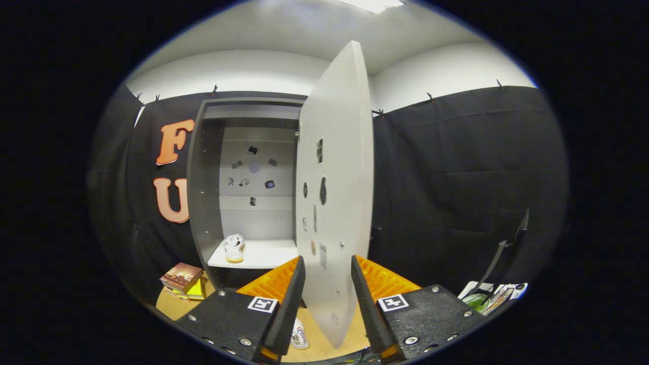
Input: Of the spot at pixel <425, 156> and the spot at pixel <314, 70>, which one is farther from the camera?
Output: spot at pixel <314, 70>
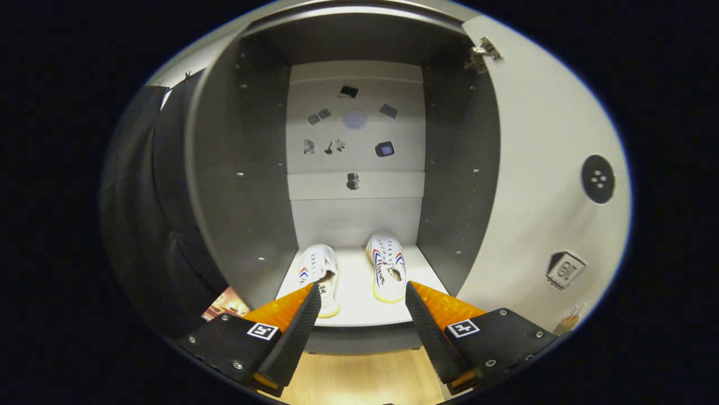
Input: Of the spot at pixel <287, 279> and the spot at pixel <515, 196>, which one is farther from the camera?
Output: spot at pixel <287, 279>
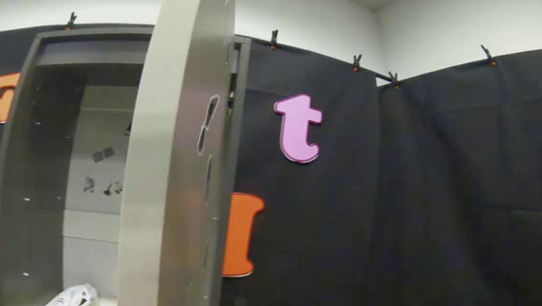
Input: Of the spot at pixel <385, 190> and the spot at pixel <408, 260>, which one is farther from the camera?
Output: spot at pixel <385, 190>
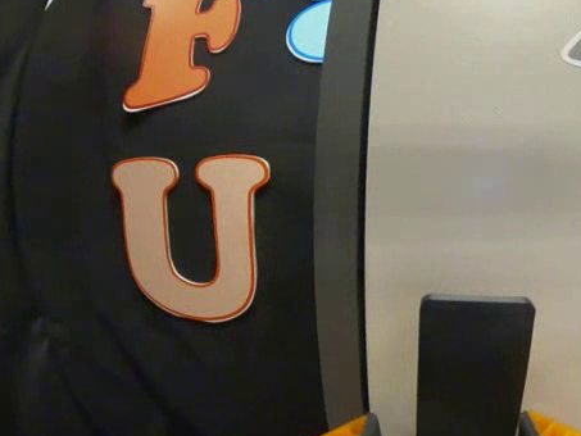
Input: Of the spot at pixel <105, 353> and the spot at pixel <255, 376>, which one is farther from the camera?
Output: spot at pixel <105, 353>
